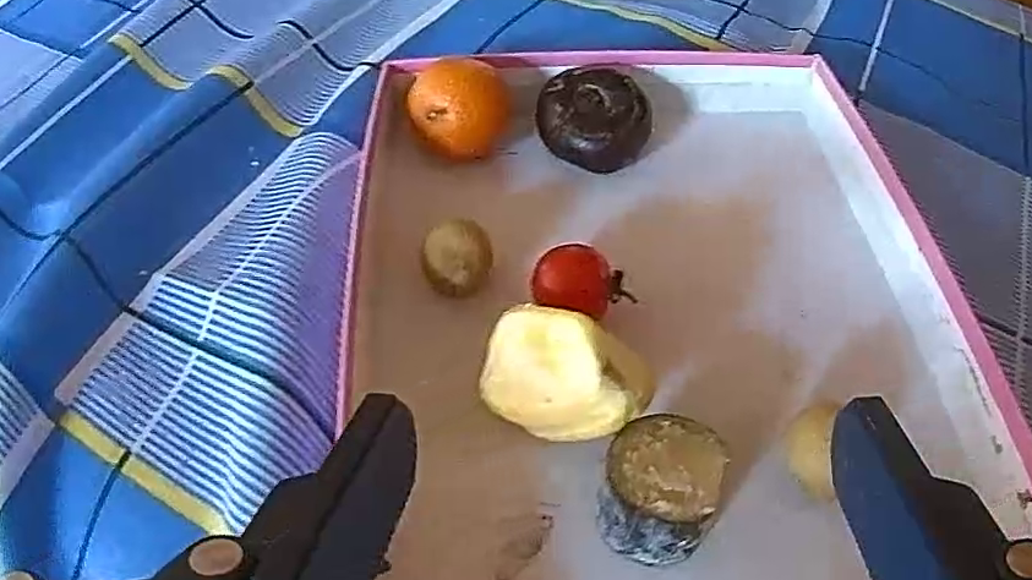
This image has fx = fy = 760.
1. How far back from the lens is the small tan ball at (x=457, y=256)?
232 millimetres
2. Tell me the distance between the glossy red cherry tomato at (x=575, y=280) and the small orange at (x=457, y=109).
85 millimetres
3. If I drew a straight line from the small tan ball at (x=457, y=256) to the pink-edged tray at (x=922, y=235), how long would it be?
156 millimetres
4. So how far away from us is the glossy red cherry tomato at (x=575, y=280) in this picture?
228 millimetres
